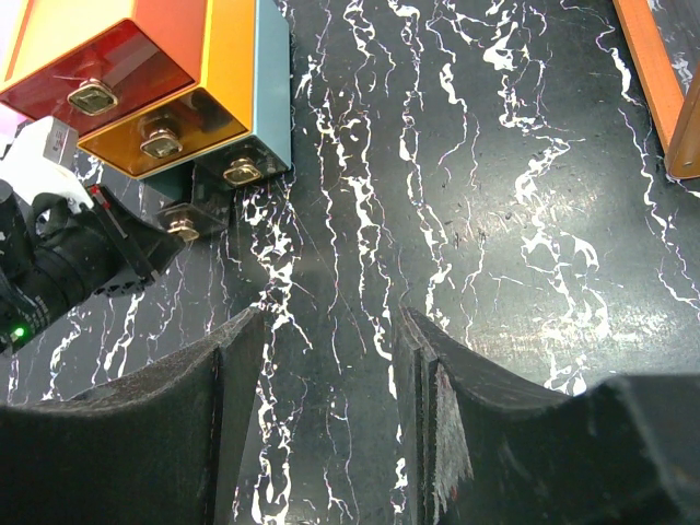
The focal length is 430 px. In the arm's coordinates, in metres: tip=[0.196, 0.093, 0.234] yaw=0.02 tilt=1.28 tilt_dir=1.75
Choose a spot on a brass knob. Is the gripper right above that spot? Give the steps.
Brass knob: pixel (242, 172)
Spot straight below the gripper: (463, 377)
Offset right in the picture ≈ -0.207 m
Offset up in the picture ≈ 0.224 m
Picture right, in the arm's axes = (cos(yaw), sin(yaw)) = (cos(0.02), sin(0.02)) = (1.000, 0.020)
Picture up, in the arm's axes = (-sin(yaw), cos(yaw)) = (-0.020, 1.000)
Move = offset right × picture right + offset up × picture up = -0.207 × (1.000, 0.020) + 0.224 × (-0.020, 1.000) = (-0.211, 0.220) m
New position = tip + move = (0.196, 0.093) + (-0.211, 0.220) = (-0.015, 0.313) m
Distance to move = √((-0.211)² + 0.220²) = 0.305 m
Lined up (within 0.02 m)? 0.305 ≥ 0.02, so no
